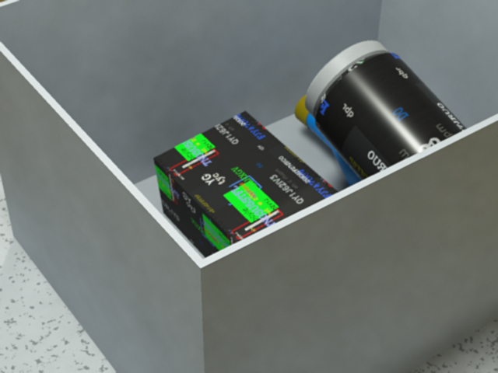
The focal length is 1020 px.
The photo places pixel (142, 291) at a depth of 24.8in.
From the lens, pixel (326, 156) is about 36.9in away.
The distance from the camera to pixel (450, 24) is 35.4in.
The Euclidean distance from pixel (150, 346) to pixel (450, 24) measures 16.5in.
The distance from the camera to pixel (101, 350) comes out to 30.2in.
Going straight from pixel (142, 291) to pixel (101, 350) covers 6.2in.
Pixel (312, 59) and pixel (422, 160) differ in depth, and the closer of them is pixel (422, 160).
